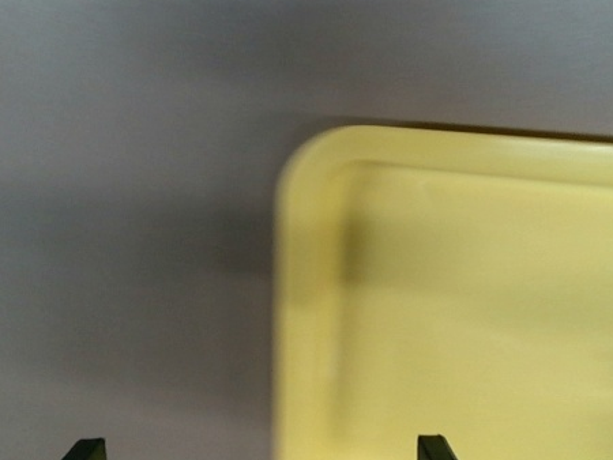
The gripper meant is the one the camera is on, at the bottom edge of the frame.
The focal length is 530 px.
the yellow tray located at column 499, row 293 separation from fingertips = 151 mm
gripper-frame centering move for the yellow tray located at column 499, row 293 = right: 111 mm, up: 29 mm
